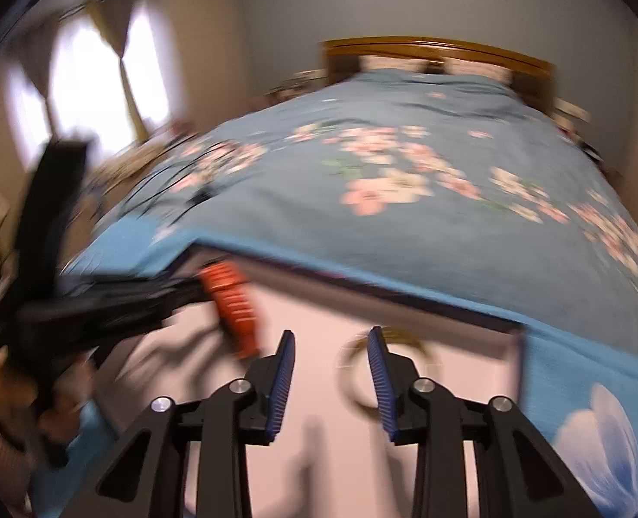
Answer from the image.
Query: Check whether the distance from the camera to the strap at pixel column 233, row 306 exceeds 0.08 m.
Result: yep
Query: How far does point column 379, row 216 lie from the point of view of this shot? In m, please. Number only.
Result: 0.381
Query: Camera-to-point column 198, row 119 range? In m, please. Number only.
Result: 2.024
